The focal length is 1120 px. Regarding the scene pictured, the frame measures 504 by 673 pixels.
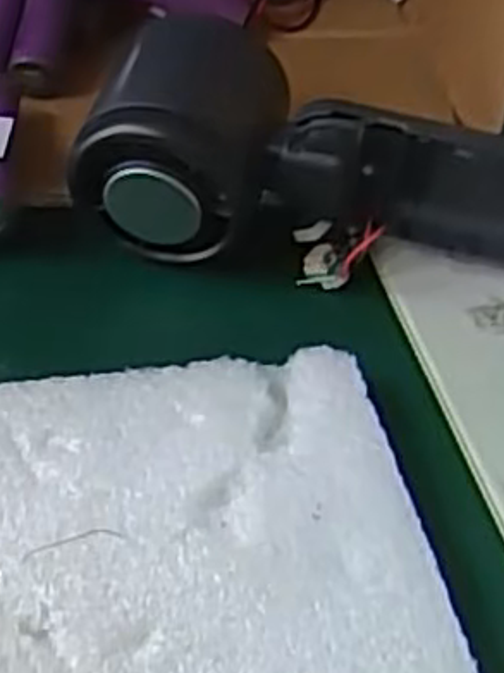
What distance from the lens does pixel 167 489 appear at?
0.267 m

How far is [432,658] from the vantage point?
0.238 meters

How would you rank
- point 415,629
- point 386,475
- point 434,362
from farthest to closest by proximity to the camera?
1. point 434,362
2. point 386,475
3. point 415,629

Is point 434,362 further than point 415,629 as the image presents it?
Yes

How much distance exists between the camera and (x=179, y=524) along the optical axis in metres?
0.259

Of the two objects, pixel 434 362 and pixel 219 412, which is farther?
pixel 434 362

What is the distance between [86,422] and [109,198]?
0.249 ft

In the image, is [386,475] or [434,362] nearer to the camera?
[386,475]

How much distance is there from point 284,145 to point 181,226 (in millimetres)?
37

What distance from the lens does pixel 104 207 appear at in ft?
1.091

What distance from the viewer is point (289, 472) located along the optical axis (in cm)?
27.3

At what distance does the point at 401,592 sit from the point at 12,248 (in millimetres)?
167

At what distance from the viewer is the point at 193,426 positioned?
283mm

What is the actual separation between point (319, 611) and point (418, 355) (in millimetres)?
103

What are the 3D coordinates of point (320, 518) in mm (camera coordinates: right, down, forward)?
(16, 43, 262)

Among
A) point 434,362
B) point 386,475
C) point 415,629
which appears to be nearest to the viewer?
point 415,629

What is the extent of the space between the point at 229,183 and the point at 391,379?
72mm

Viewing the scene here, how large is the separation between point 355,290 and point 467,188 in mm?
44

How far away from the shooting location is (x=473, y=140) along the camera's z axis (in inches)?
12.42

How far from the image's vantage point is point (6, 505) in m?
0.260

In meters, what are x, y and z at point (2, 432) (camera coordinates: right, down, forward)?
(-0.063, 0.024, 0.278)

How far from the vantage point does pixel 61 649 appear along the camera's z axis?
0.768 ft

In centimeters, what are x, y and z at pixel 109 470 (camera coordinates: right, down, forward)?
(-3.5, 3.3, 27.1)
